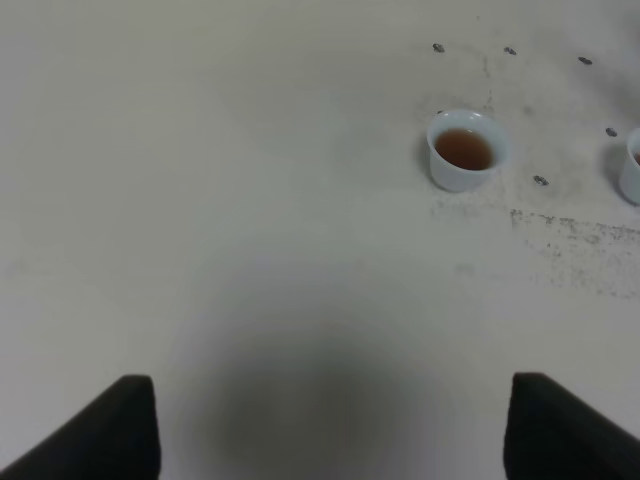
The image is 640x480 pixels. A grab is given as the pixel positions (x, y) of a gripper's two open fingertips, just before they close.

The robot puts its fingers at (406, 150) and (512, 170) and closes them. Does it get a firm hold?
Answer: Yes

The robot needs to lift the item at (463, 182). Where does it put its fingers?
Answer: [[406, 145], [511, 186]]

